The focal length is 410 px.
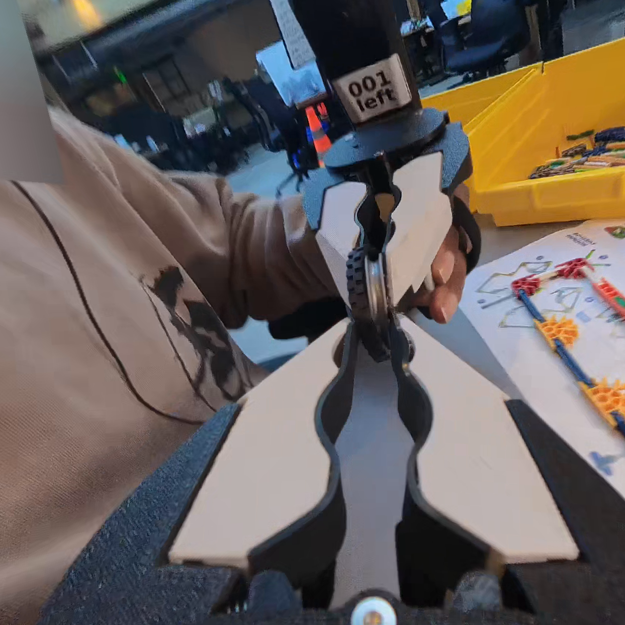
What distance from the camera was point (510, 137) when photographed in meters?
0.478

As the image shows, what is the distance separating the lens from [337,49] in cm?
22.9

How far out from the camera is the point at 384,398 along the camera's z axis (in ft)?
0.985

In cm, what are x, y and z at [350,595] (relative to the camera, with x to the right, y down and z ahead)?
(2.0, 14.5, 19.0)

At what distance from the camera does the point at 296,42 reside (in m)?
2.204

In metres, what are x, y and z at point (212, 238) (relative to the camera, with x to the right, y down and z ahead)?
(-0.090, -0.067, 0.424)

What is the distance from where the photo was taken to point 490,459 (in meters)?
0.072

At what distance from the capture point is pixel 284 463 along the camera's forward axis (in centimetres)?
7.8

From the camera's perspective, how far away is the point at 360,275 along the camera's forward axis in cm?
15.4

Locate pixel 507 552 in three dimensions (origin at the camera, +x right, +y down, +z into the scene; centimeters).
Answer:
(3.0, 3.8, 5.5)

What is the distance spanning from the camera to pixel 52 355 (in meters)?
0.229

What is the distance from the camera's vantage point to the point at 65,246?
276 mm
